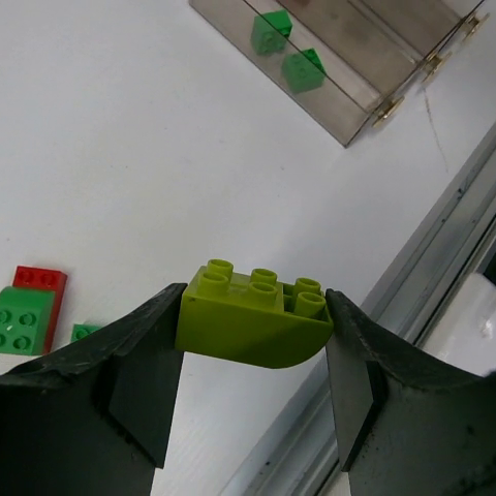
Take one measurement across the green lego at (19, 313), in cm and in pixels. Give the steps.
Physical size ≈ 4.5 cm
Edge pixels: (11, 353), (25, 289)
Apparent size = √((25 − 11)² + (353 − 289)²) = 66 px
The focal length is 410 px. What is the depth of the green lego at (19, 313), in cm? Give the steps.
Depth = focal length × physical size / apparent size = 410 × 4.5 / 66 = 28.0 cm
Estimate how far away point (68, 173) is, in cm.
34.4
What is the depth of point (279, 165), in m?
0.384
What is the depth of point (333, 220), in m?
0.381
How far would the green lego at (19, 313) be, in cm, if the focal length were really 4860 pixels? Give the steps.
Depth = focal length × physical size / apparent size = 4860 × 4.5 / 66 = 331.4 cm
